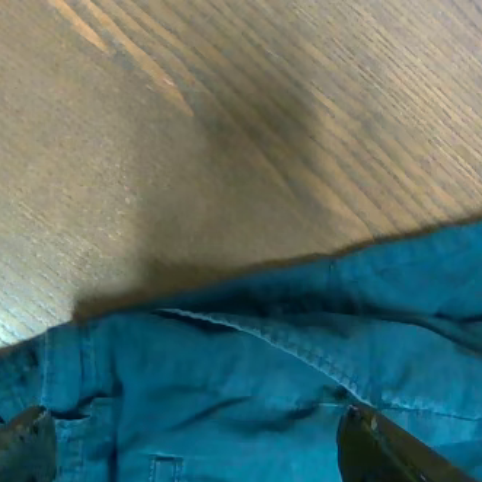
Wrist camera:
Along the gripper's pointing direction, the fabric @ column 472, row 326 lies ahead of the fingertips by 18.4 cm.
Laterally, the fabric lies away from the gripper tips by 17.7 cm to the right.
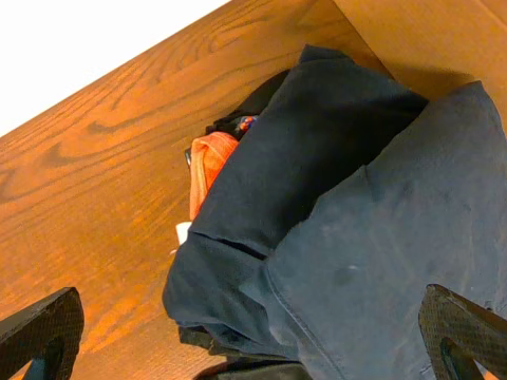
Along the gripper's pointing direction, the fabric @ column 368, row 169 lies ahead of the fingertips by 17.7 cm.
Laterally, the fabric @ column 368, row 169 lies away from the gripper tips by 9.2 cm to the right.
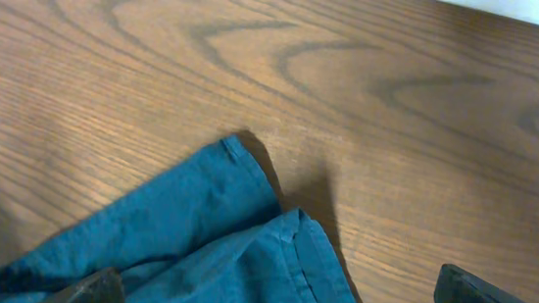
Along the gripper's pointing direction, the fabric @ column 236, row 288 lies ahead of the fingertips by 15.4 cm.
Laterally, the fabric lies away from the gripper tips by 3.8 cm to the left.
